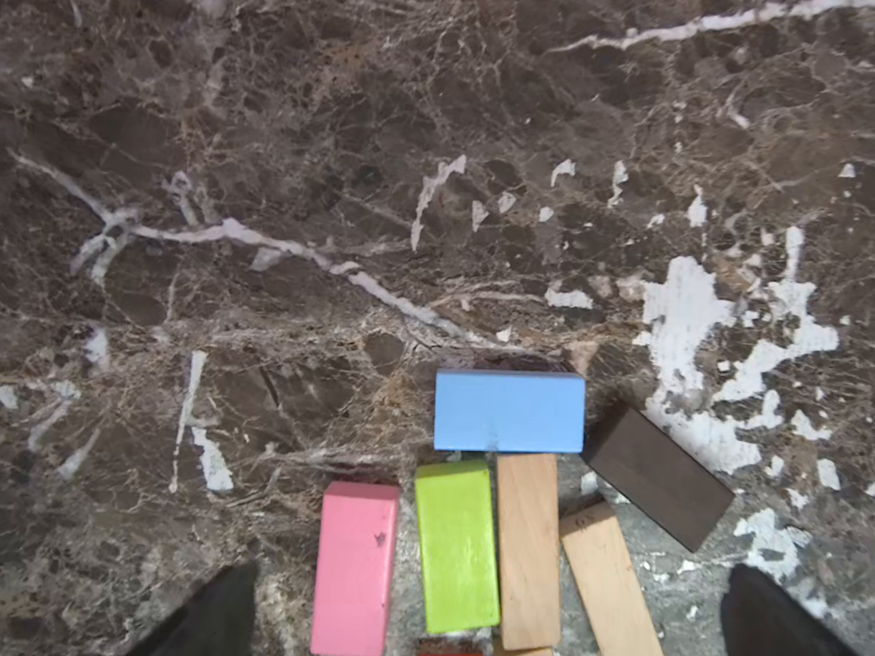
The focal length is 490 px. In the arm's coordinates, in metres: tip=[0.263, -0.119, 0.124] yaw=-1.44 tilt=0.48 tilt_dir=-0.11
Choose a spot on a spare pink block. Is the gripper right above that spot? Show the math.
Spare pink block: at (355, 570)
Going straight down, the gripper lands at: (461, 449)
Error right in the picture ≈ -0.042 m
Error up in the picture ≈ -0.044 m
Picture right, in the arm's axes = (cos(yaw), sin(yaw)) = (cos(-1.44), sin(-1.44)) = (0.130, -0.991)
Picture up, in the arm's axes = (-sin(yaw), cos(yaw)) = (0.991, 0.130)
Move = error right × picture right + error up × picture up = -0.042 × (0.130, -0.991) + (-0.044) × (0.991, 0.130) = (-0.049, 0.036) m
Target = tip + move = (0.263, -0.119) + (-0.049, 0.036) = (0.214, -0.083) m
Length of the move = √((-0.049)² + 0.036²) = 0.061 m
Lined up (within 0.02 m)? 0.061 ≥ 0.02, so no
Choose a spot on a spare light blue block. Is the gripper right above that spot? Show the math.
Spare light blue block: at (508, 411)
Going straight down, the gripper lands at: (461, 449)
Error right in the picture ≈ 0.019 m
Error up in the picture ≈ 0.014 m
Picture right, in the arm's axes = (cos(yaw), sin(yaw)) = (cos(-1.44), sin(-1.44)) = (0.130, -0.991)
Picture up, in the arm's axes = (-sin(yaw), cos(yaw)) = (0.991, 0.130)
Move = error right × picture right + error up × picture up = 0.019 × (0.130, -0.991) + 0.014 × (0.991, 0.130) = (0.016, -0.017) m
Target = tip + move = (0.263, -0.119) + (0.016, -0.017) = (0.279, -0.136) m
Length of the move = √(0.016² + (-0.017)²) = 0.023 m
Lined up (within 0.02 m)? 0.023 ≥ 0.02, so no
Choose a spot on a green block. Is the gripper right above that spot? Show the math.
Green block: at (457, 546)
Going straight down, the gripper lands at: (461, 449)
Error right in the picture ≈ -0.002 m
Error up in the picture ≈ -0.037 m
Picture right, in the arm's axes = (cos(yaw), sin(yaw)) = (cos(-1.44), sin(-1.44)) = (0.130, -0.991)
Picture up, in the arm's axes = (-sin(yaw), cos(yaw)) = (0.991, 0.130)
Move = error right × picture right + error up × picture up = -0.002 × (0.130, -0.991) + (-0.037) × (0.991, 0.130) = (-0.037, -0.003) m
Target = tip + move = (0.263, -0.119) + (-0.037, -0.003) = (0.226, -0.122) m
Length of the move = √((-0.037)² + (-0.003)²) = 0.037 m
Lined up (within 0.02 m)? 0.037 ≥ 0.02, so no
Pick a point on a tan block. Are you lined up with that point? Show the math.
Tan block: at (529, 552)
Going straight down, the gripper lands at: (461, 449)
Error right in the picture ≈ 0.027 m
Error up in the picture ≈ -0.040 m
Picture right, in the arm's axes = (cos(yaw), sin(yaw)) = (cos(-1.44), sin(-1.44)) = (0.130, -0.991)
Picture up, in the arm's axes = (-sin(yaw), cos(yaw)) = (0.991, 0.130)
Move = error right × picture right + error up × picture up = 0.027 × (0.130, -0.991) + (-0.040) × (0.991, 0.130) = (-0.036, -0.032) m
Target = tip + move = (0.263, -0.119) + (-0.036, -0.032) = (0.227, -0.151) m
Length of the move = √((-0.036)² + (-0.032)²) = 0.048 m
Lined up (within 0.02 m)? 0.048 ≥ 0.02, so no
